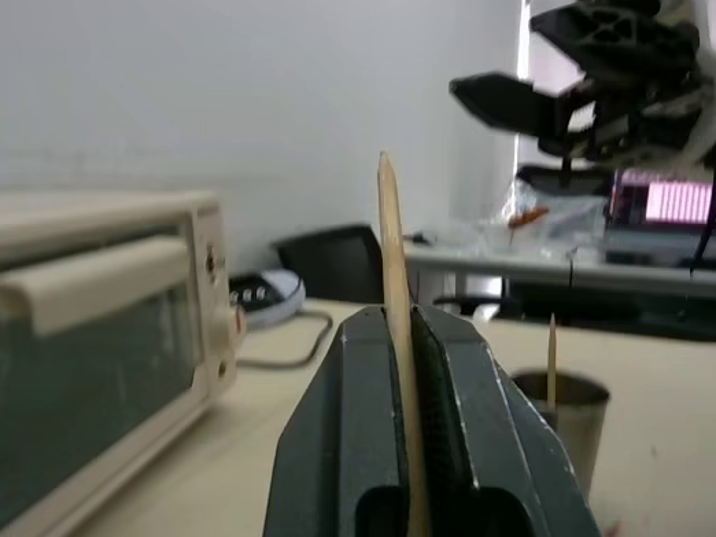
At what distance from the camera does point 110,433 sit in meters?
0.338

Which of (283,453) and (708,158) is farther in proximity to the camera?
(708,158)

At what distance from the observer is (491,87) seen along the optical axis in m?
0.308

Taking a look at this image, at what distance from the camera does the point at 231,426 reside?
1.497 ft

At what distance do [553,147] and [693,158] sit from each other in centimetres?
7.6

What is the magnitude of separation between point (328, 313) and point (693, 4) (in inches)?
24.13

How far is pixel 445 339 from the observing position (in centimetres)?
7.7

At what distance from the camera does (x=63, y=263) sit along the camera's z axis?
10.60 inches

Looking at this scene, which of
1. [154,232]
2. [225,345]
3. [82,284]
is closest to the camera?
[82,284]

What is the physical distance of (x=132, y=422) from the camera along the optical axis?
0.359 metres

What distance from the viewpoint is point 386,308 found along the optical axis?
9.7cm

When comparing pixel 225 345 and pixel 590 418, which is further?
pixel 225 345

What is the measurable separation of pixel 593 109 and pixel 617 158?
3.2 centimetres

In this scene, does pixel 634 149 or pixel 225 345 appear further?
pixel 225 345

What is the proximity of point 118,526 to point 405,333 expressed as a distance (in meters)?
0.327

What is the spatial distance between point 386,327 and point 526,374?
0.291 meters

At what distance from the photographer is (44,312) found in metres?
0.239

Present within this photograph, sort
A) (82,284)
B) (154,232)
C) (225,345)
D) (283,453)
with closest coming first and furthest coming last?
1. (283,453)
2. (82,284)
3. (154,232)
4. (225,345)

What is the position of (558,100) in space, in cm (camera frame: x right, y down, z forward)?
(12.0, -10.0, 32.3)

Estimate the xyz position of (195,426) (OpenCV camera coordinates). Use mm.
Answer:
(-140, 136, 457)

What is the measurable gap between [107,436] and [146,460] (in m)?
0.044

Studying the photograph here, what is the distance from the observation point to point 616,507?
34.1 cm

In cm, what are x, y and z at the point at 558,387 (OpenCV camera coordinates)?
(13.0, 7.7, 34.3)
